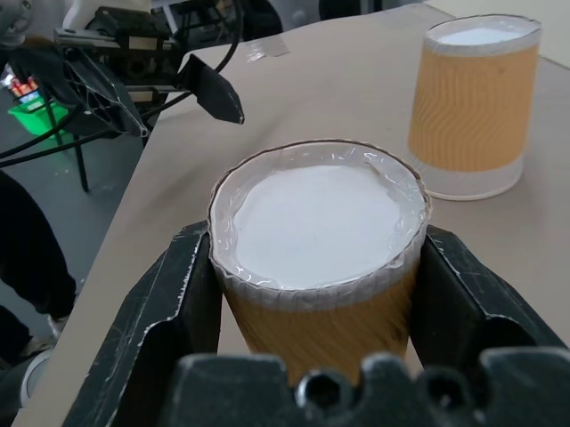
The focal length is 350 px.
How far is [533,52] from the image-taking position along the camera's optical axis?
0.558 feet

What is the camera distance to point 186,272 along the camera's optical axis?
70mm

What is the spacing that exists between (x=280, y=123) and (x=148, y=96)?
0.126m

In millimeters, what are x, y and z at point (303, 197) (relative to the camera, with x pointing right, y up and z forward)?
(6, 4, 95)

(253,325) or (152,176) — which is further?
(152,176)

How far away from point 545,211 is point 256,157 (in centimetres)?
18.7

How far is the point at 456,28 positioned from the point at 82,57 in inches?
8.41

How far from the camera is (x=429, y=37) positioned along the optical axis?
0.602ft

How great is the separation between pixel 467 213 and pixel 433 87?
0.255ft

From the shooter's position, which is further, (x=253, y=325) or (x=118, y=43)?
(x=118, y=43)

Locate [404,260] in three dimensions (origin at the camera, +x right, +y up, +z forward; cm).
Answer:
(2.6, -1.0, 7.3)

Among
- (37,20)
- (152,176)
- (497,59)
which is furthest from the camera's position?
(152,176)

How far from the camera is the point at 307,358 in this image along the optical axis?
7.7 cm

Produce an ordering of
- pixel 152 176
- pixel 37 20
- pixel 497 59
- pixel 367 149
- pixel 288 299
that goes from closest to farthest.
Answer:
pixel 288 299 → pixel 367 149 → pixel 497 59 → pixel 37 20 → pixel 152 176

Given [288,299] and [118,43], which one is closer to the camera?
[288,299]

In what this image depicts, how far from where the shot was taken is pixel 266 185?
0.100 meters

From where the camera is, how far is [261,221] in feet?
0.289

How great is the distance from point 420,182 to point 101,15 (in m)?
0.227

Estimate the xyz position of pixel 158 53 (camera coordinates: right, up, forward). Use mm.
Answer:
(-85, 110, 241)

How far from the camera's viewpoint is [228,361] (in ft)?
0.180

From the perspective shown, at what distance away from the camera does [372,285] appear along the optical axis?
2.73 inches

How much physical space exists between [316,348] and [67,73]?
235 mm

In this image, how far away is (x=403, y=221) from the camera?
81mm
